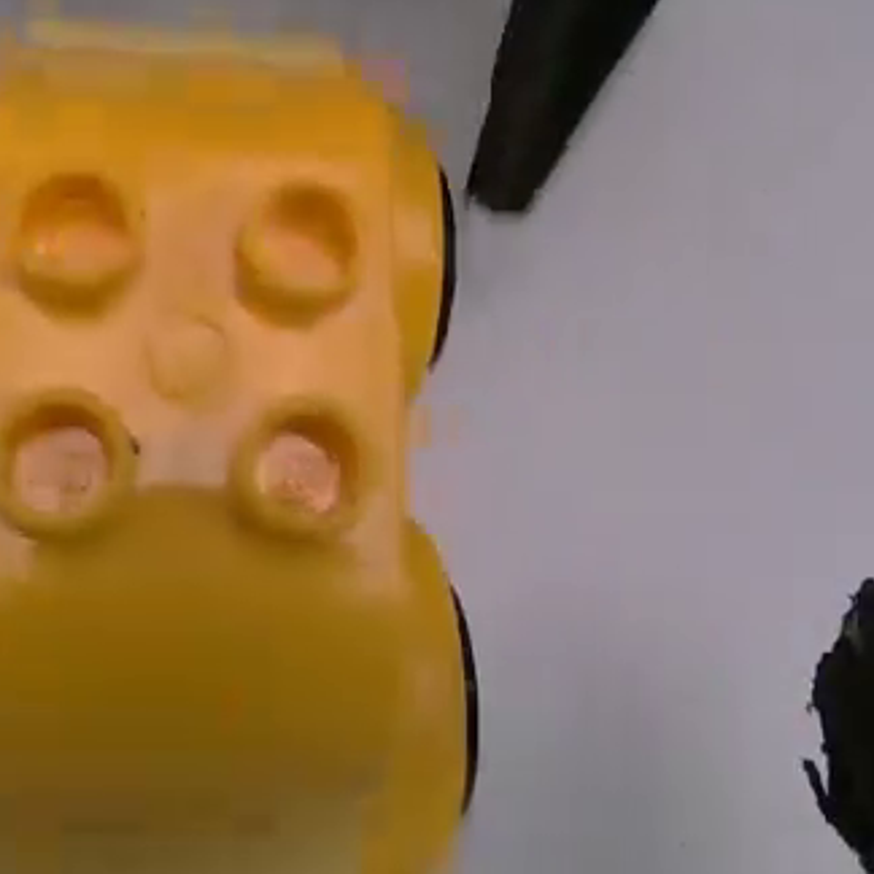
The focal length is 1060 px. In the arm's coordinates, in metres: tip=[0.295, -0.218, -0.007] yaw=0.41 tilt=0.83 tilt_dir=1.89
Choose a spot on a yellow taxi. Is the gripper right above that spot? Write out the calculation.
Yellow taxi: pixel (179, 438)
Going straight down, the gripper lands at: (303, 667)
Offset right in the image ≈ -0.011 m
Offset up in the image ≈ 0.017 m
Image right, in the arm's axes = (cos(yaw), sin(yaw)) = (cos(0.41), sin(0.41)) = (0.917, 0.399)
Image up, in the arm's axes = (-sin(yaw), cos(yaw)) = (-0.399, 0.917)
Move = offset right · image right + offset up · image up = -0.011 · (0.917, 0.399) + 0.017 · (-0.399, 0.917) = (-0.017, 0.011) m
Target = tip + move = (0.295, -0.218) + (-0.017, 0.011) = (0.278, -0.207) m
Length of the move = √((-0.017)² + 0.011²) = 0.02025 m
Lined up (within 0.02 m)? 0.02025 ≥ 0.02, so no
